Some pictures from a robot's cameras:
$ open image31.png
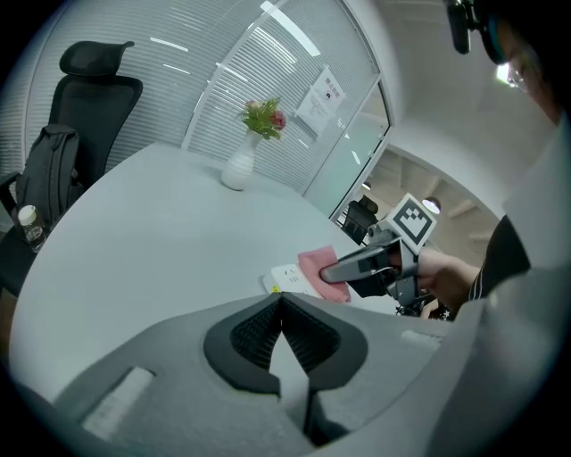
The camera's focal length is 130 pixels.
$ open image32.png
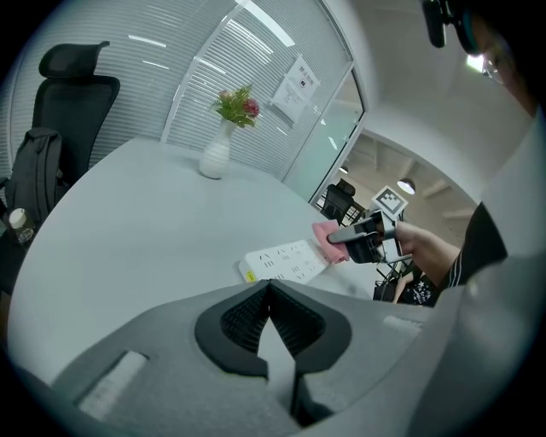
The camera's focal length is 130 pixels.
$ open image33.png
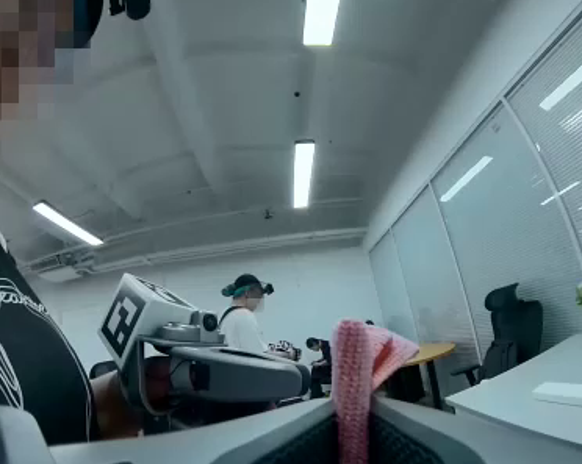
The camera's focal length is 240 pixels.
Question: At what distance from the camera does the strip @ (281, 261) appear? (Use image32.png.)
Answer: Estimated at 21.6 cm.

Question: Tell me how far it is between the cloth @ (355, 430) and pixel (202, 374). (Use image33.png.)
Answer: Estimated: 12.4 cm.

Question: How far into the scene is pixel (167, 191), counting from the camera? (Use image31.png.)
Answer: Around 24.5 cm.

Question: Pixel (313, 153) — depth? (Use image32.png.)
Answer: Estimated at 158.1 cm.

